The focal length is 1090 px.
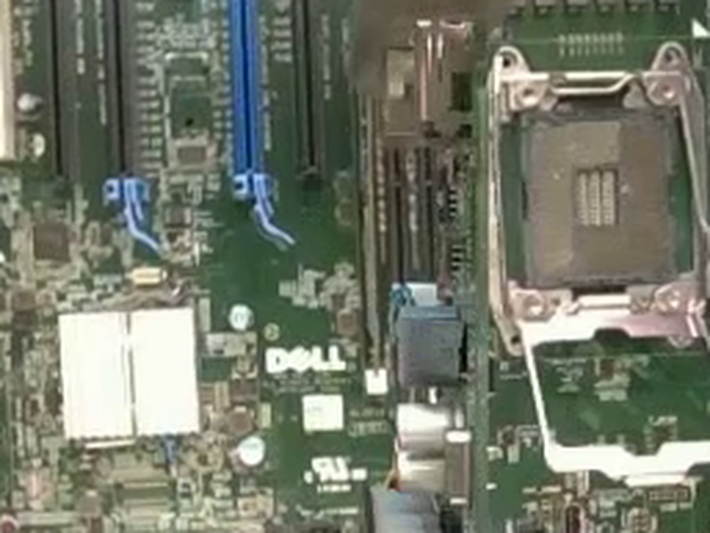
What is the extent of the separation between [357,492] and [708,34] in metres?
0.195

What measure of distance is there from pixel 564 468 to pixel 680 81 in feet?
0.461

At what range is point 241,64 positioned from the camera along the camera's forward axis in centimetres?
35.7

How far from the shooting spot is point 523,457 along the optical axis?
1.202 ft

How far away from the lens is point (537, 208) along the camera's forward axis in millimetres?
366

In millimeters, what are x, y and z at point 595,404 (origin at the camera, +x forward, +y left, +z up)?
(368, -82, -47)

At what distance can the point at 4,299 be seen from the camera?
361mm

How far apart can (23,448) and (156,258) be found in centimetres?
7.7

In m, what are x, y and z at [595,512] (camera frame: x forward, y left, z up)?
(0.367, -0.082, -0.084)

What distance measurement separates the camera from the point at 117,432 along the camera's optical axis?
1.159ft

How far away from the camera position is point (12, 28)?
36.3 centimetres

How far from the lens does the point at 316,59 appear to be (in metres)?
0.364

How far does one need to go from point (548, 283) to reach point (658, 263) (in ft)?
0.126

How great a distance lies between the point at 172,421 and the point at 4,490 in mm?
63

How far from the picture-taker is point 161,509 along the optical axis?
36.1cm

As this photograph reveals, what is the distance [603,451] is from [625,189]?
9.5 centimetres

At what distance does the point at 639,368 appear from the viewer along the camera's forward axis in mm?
368

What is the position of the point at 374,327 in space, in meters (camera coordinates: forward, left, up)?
(0.358, -0.006, -0.020)
